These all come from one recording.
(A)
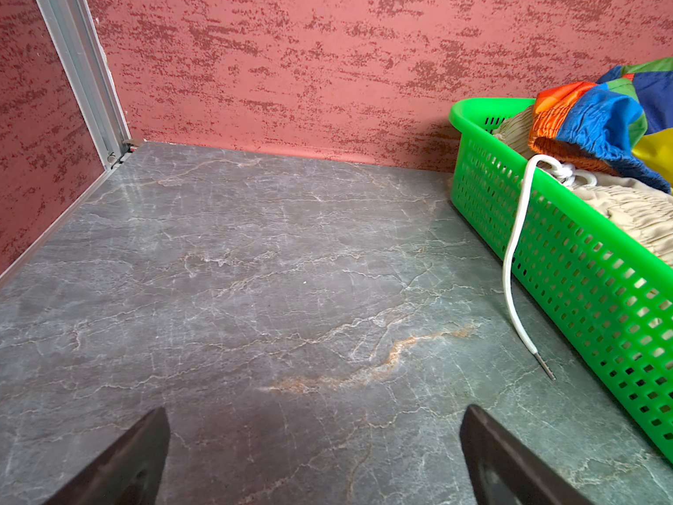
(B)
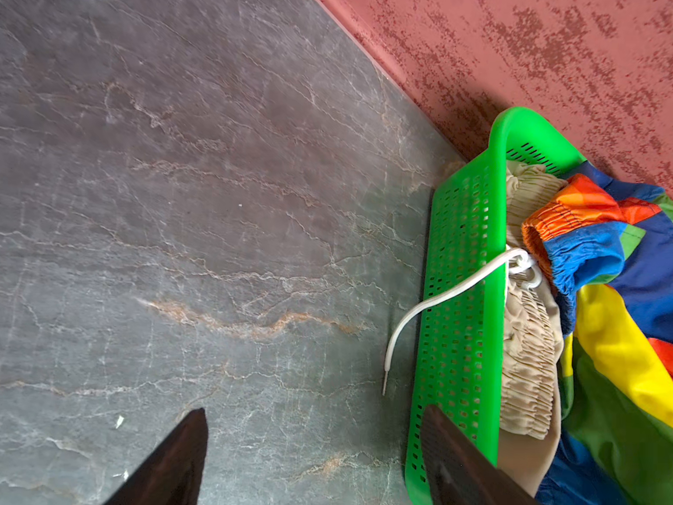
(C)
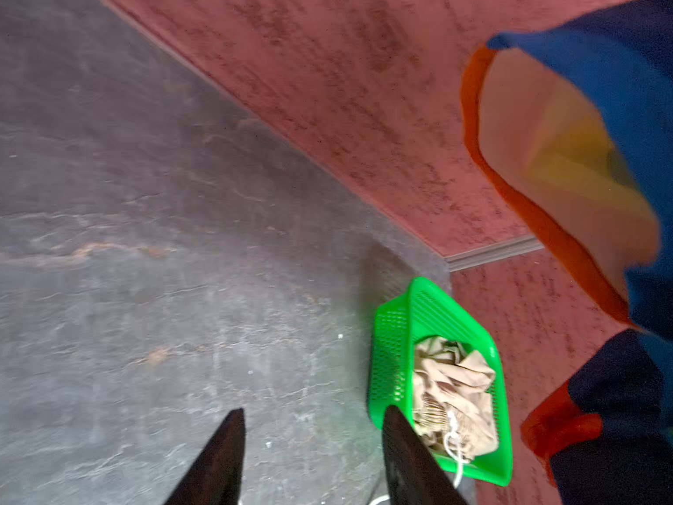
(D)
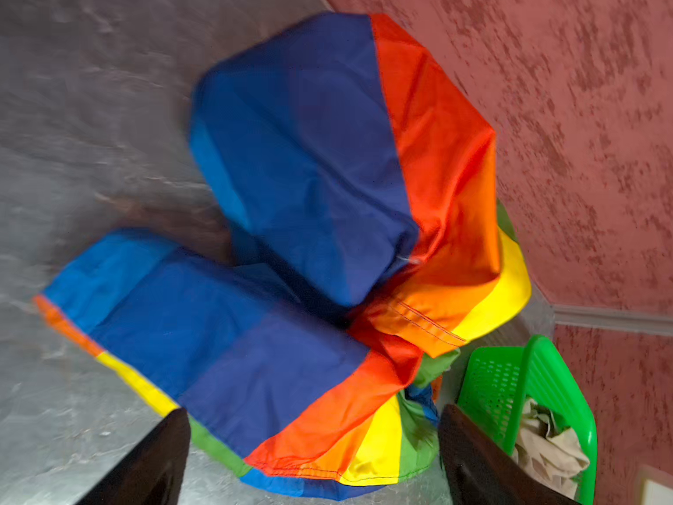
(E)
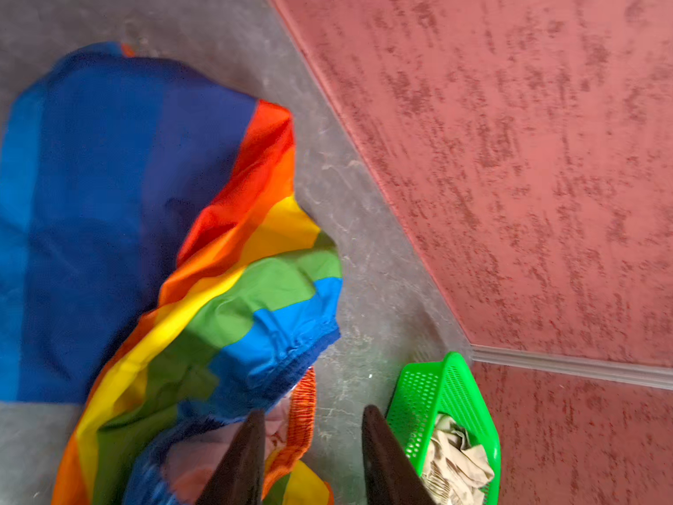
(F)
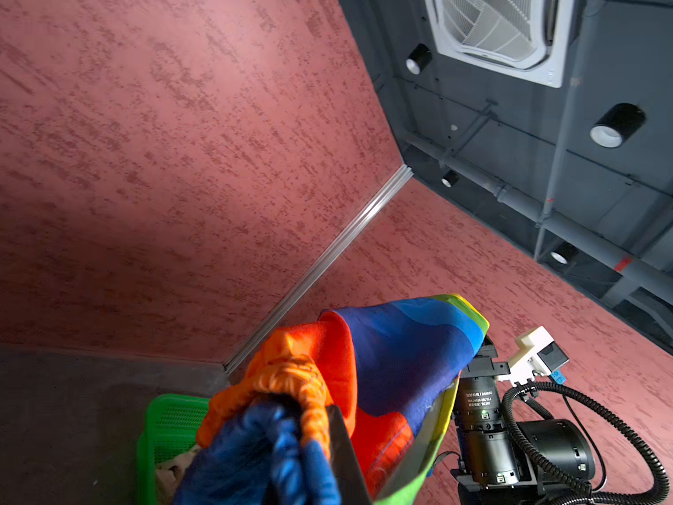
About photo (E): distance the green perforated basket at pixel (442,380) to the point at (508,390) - 0.490 m
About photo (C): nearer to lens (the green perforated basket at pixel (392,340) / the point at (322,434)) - the point at (322,434)
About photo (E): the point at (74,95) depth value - 0.196 m
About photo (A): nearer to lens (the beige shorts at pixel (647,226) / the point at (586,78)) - the beige shorts at pixel (647,226)
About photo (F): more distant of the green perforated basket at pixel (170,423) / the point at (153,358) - the point at (153,358)
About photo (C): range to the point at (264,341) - 0.372 m
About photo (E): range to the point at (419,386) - 0.527 m
